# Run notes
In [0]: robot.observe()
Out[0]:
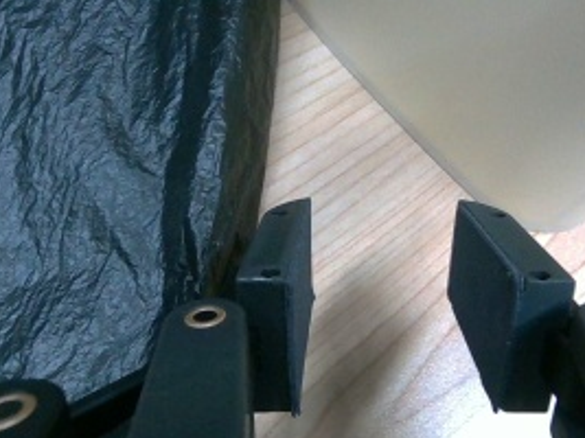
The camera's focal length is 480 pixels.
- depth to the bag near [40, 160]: 13 cm
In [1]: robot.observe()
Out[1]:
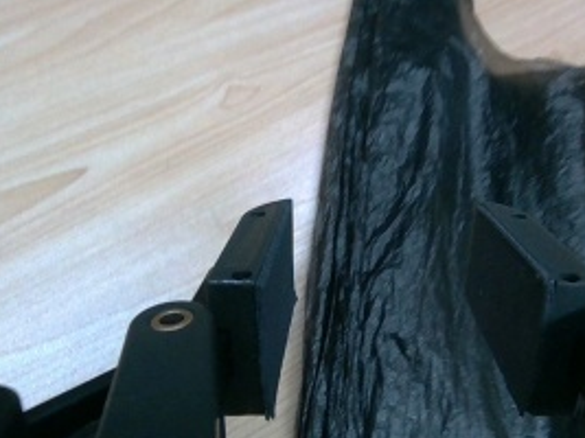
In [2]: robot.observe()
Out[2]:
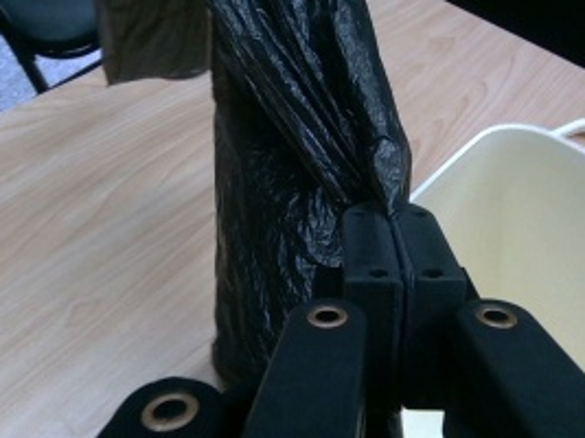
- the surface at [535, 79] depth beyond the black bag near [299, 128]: 33 cm
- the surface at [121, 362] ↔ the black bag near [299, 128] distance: 20 cm
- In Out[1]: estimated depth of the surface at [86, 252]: 18 cm
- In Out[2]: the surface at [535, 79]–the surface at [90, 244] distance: 42 cm
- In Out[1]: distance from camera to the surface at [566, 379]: 7 cm
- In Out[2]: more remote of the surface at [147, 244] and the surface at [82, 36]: the surface at [82, 36]
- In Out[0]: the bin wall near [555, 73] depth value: 10 cm
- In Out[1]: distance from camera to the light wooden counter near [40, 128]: 21 cm
